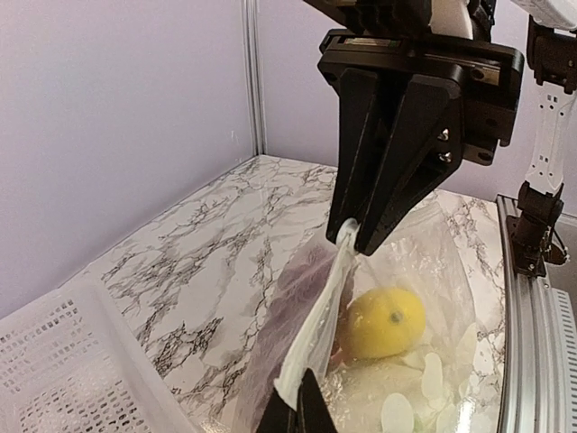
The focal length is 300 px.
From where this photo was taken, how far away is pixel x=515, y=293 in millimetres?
~397 millimeters
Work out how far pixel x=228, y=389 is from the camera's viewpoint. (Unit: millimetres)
~312 millimeters
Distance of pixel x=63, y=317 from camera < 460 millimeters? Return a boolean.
true
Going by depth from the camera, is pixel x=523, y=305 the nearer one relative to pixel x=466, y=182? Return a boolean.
true
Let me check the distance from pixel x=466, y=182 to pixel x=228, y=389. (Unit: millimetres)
~726 millimeters
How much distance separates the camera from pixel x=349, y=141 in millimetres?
~126 millimeters
